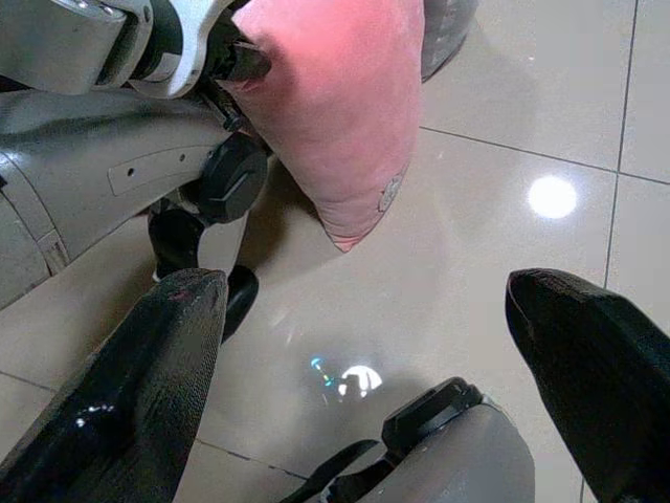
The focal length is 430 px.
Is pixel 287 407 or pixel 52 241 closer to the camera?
pixel 52 241

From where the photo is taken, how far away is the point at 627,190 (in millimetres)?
645

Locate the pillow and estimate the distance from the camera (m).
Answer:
(335, 106), 0.381 m

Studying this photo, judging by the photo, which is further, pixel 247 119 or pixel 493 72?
pixel 493 72

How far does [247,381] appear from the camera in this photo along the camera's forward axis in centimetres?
59.8

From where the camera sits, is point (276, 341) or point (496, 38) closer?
point (276, 341)

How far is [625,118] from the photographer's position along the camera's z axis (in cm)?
68.4

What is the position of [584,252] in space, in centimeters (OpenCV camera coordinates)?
(36.5, 0.6, 61.8)

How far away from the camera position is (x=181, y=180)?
32.9 cm

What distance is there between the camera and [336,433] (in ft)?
1.871

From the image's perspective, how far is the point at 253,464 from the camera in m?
0.562

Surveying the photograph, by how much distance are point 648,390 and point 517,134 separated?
2.295 feet

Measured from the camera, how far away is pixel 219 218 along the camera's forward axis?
383 millimetres

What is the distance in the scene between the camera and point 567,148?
0.671 metres

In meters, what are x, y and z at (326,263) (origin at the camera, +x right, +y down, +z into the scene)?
(-0.012, 0.023, 0.641)

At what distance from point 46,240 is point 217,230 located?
0.202 m

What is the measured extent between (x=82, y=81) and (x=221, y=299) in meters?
0.150

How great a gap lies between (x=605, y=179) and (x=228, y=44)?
62.5 centimetres
